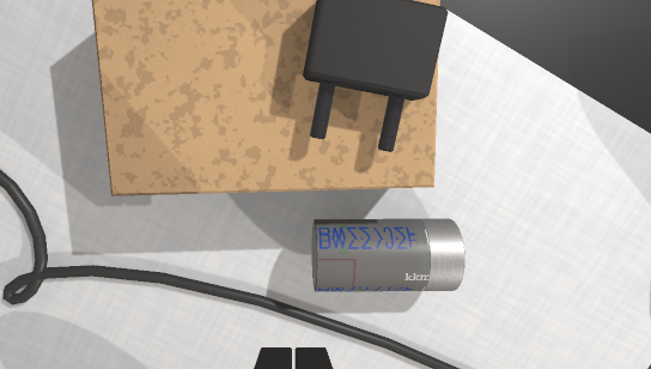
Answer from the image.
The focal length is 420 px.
need distance the plug at pixel <371, 52> to the battery at pixel <387, 255>
I need it in millimeters.
The vector from the plug at pixel <371, 52> to the battery at pixel <387, 255> has a length of 67 millimetres.
depth of the plug at pixel <371, 52>
I need it in millimeters.
Measured from the camera, the plug at pixel <371, 52> is 106 millimetres away.
Of the box at pixel <242, 79> and the battery at pixel <387, 255>, which one is farther from the camera?
As for the battery at pixel <387, 255> and the box at pixel <242, 79>, the farther away is the battery.
